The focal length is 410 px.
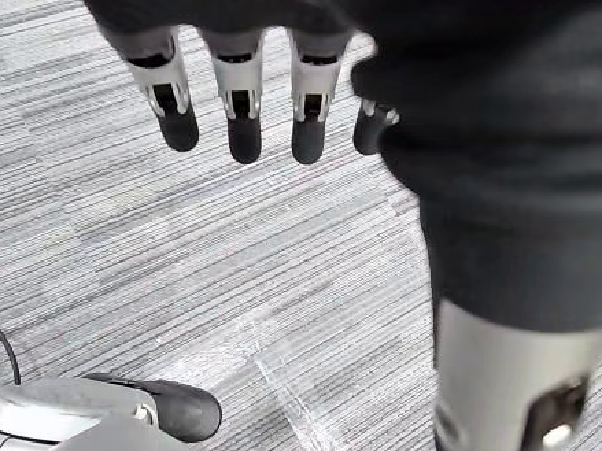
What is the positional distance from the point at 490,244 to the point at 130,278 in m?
0.576

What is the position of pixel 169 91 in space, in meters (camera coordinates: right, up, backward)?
(-0.047, 0.047, -0.150)

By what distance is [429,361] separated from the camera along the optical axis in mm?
605

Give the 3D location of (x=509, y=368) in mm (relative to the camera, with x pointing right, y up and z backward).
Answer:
(39, -27, -77)

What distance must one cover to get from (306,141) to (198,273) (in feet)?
1.425

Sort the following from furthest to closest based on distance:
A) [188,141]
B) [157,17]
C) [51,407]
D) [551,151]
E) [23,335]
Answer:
1. [23,335]
2. [51,407]
3. [188,141]
4. [157,17]
5. [551,151]

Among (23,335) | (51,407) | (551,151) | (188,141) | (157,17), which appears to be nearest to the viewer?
(551,151)

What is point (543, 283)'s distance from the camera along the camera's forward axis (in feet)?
0.221

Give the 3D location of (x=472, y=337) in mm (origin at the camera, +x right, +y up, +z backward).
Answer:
(33, -21, -79)

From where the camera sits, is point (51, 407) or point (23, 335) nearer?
point (51, 407)

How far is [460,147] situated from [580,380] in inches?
2.02

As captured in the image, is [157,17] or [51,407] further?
[51,407]

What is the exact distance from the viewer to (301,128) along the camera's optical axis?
191 mm

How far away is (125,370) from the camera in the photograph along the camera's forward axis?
0.530 meters

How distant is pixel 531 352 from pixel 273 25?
0.081 meters

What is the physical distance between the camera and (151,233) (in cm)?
59.9

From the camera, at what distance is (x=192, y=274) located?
588 mm

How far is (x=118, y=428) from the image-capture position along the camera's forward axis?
232 millimetres

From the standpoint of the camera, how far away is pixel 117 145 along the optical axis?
63.7cm

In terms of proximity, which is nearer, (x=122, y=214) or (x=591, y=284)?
(x=591, y=284)

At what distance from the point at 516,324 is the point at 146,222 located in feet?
1.944

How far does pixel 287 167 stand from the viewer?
0.675 metres

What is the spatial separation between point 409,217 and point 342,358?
10.00 inches
